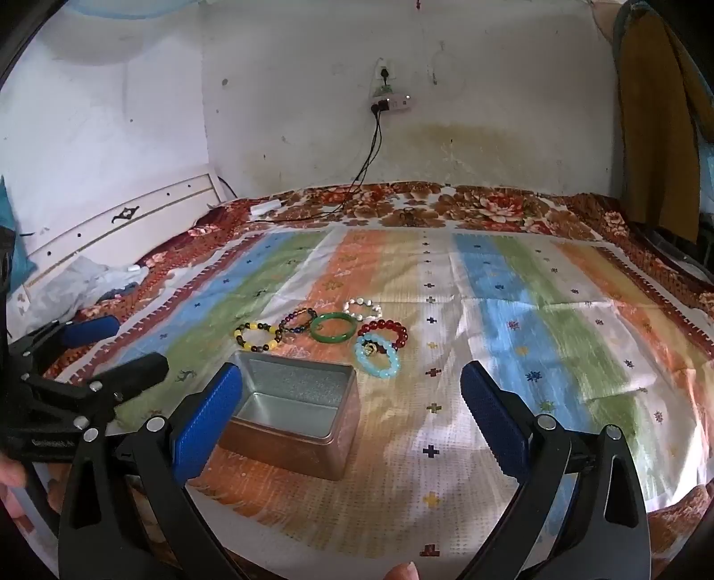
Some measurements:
The photo places the striped cloth at 513,312 at a depth of forty-one centimetres.
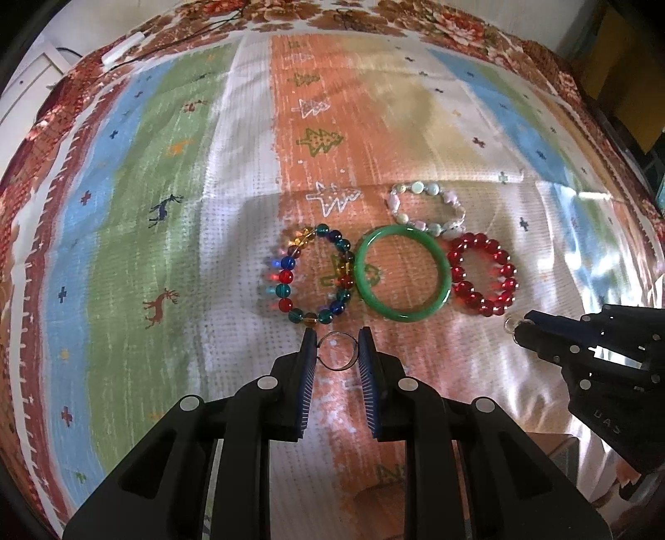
The photo places the spot at pixel 191,229 at a depth of seventeen centimetres.
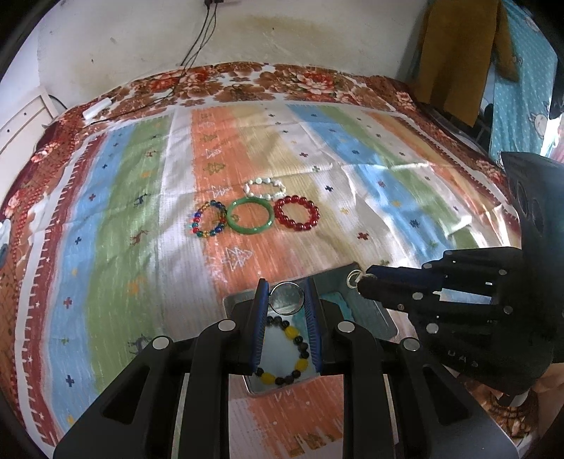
The photo places the striped cloth at 105,230 at a depth of twenty-six centimetres.
